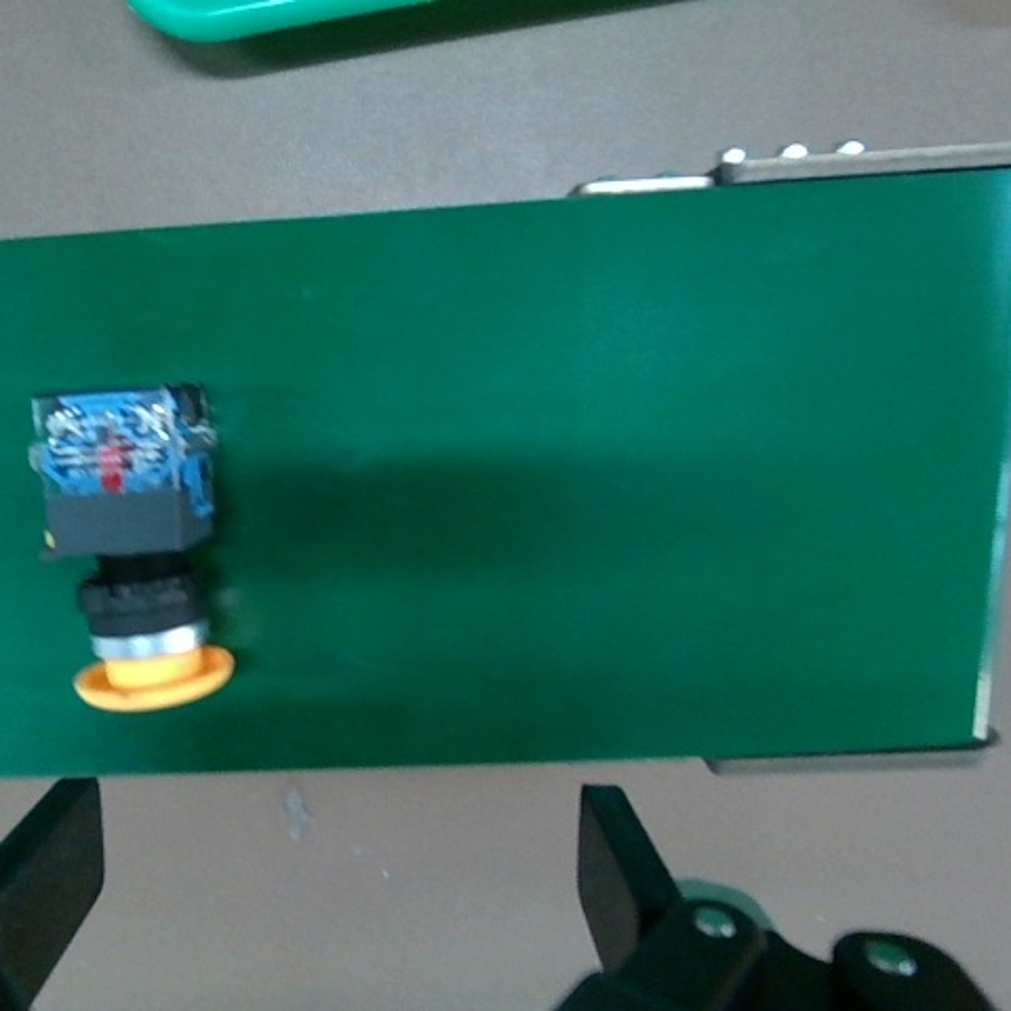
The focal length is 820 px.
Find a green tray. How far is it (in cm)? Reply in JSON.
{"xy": [595, 474], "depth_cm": 20.8}
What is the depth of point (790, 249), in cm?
19.6
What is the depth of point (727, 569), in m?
0.212
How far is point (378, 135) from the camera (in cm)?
26.0
